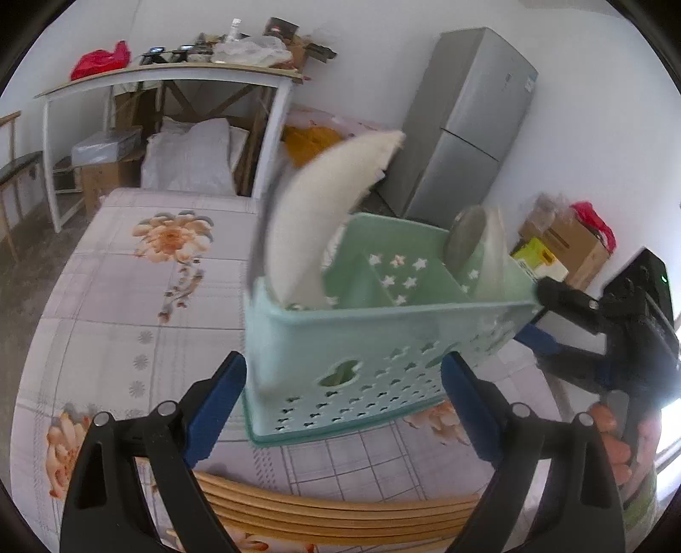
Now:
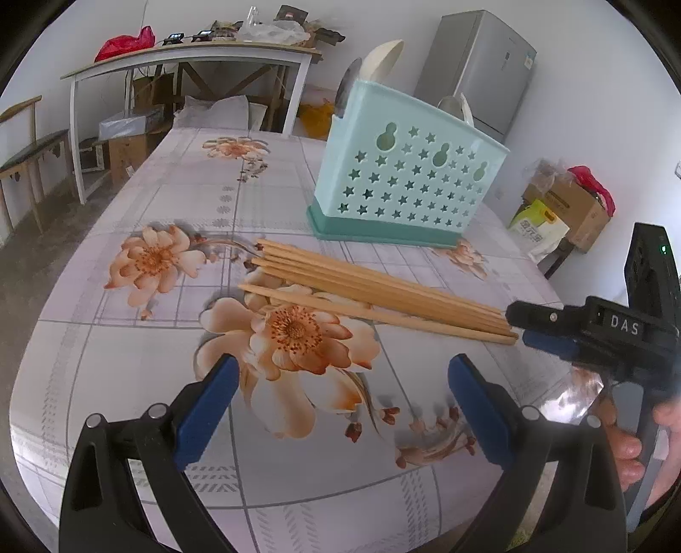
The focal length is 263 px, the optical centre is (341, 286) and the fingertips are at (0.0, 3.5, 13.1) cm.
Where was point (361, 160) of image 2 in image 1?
[296, 400]
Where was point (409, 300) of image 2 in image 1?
[363, 533]
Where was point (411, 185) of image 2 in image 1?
[384, 393]
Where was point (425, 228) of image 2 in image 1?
[404, 406]
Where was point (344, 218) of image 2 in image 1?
[283, 433]
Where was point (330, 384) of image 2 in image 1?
out of view
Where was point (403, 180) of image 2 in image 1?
[371, 394]
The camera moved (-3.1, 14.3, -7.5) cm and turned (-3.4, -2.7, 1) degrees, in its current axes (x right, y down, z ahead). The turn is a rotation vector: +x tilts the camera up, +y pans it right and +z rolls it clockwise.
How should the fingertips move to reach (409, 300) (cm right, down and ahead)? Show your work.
Match in image 1: (363, 533)
Lens distortion: too large to triangulate
Estimated depth: about 19.3 cm
Right of the camera = (x - centre x) * depth / focal length = (409 - 341) * 19.3 / 263 = 5.0 cm
Down from the camera = (y - centre y) * depth / focal length = (300 - 286) * 19.3 / 263 = 1.0 cm
Offset = (right, down, depth) - fingertips = (5.0, 1.0, 19.3) - (0.0, 3.5, 13.1) = (5.0, -2.5, 6.2) cm
Between the fingers? no
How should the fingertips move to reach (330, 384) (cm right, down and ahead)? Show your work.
Match in image 1: out of view, so can't triangulate
Estimated depth: about 13.6 cm
Right of the camera: about -0.6 cm
Down from the camera: about 5.3 cm
Offset = (right, down, depth) - fingertips = (-0.6, 5.3, 13.6) - (0.0, 3.5, 13.1) = (-0.6, 1.8, 0.5) cm
Between the fingers? no
